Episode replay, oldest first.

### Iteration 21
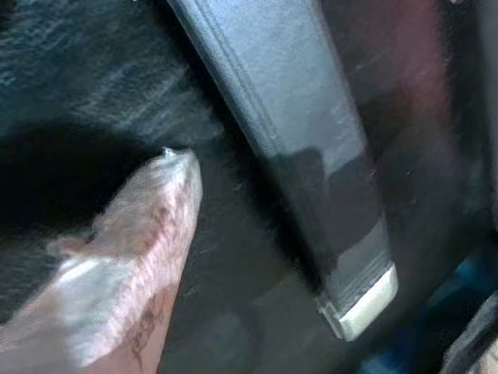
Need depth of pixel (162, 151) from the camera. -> Roughly 125 millimeters.
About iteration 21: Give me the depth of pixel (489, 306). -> Roughly 221 millimeters.

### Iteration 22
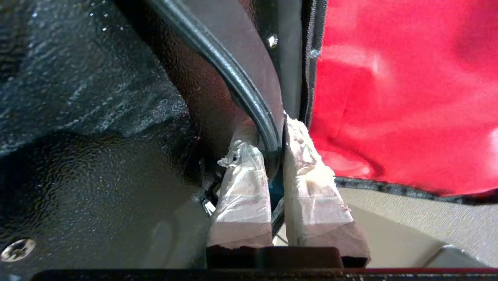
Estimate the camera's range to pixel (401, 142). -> Roughly 201 millimeters.
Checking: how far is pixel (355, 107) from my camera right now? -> Roughly 191 millimeters.
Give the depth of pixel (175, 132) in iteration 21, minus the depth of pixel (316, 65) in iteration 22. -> -49 millimeters.
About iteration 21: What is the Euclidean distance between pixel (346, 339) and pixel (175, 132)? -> Roughly 118 millimeters.
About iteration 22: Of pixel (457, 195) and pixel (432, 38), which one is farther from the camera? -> Pixel (457, 195).
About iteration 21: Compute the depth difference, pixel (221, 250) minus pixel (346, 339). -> Roughly -55 millimeters.
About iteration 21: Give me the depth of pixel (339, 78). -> Roughly 144 millimeters.
